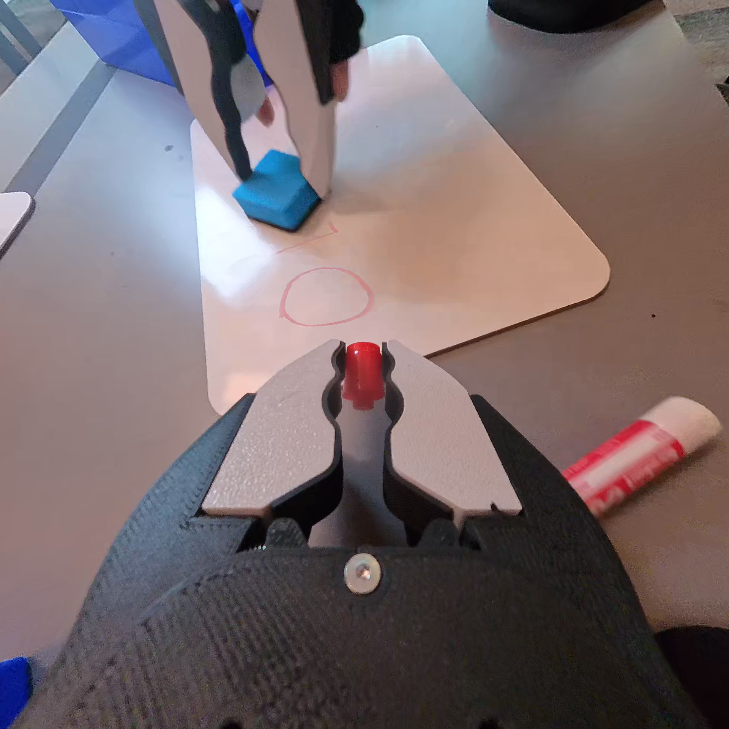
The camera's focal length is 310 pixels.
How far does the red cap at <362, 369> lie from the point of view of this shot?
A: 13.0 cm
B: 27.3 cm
A
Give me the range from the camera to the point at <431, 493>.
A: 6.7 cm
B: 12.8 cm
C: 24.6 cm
A
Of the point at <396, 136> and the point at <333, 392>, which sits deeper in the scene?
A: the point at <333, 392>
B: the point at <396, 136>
B
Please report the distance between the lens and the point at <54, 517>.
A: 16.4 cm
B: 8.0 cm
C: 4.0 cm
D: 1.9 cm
A
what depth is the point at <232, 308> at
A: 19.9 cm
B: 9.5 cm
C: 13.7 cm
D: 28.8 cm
A
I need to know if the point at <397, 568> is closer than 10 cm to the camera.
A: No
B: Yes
B
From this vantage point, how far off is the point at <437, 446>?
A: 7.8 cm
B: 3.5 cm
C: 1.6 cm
A
